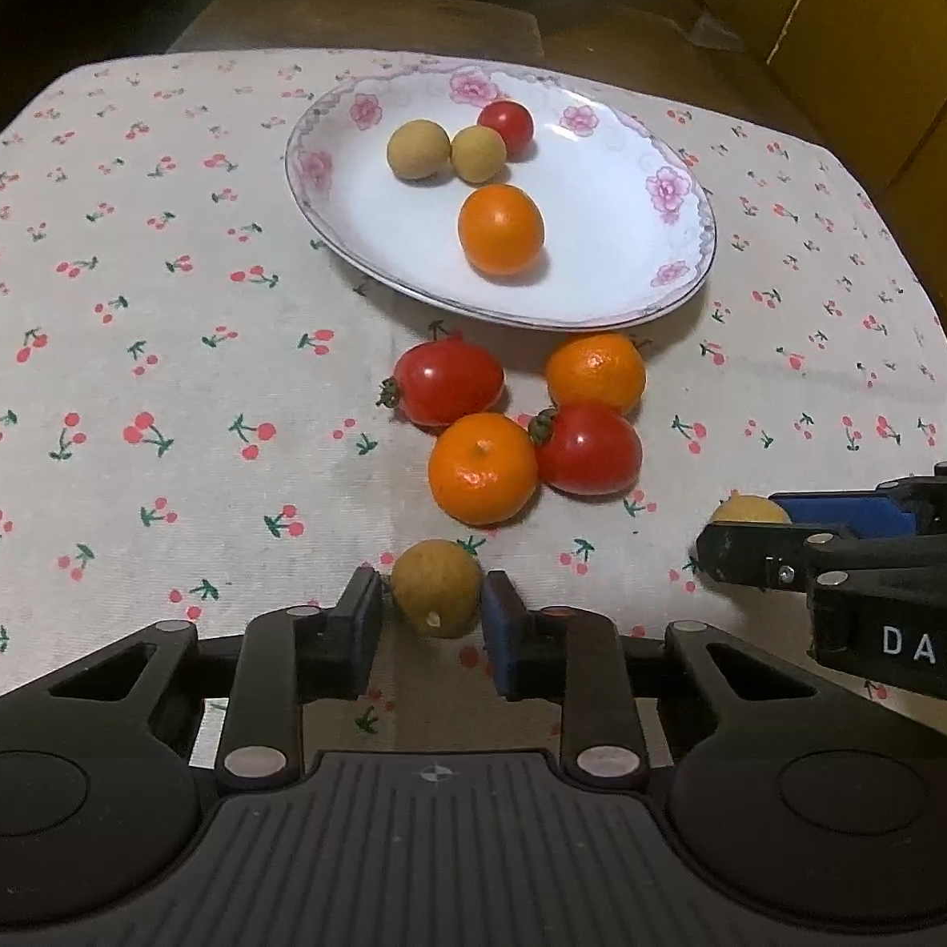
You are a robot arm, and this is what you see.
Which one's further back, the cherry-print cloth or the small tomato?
The small tomato
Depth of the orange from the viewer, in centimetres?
21.2 cm
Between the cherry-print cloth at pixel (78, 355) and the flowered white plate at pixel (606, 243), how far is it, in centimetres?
22.5 cm
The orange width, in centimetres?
3.4 cm
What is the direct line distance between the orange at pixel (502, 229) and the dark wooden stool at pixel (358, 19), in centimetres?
30.6 cm
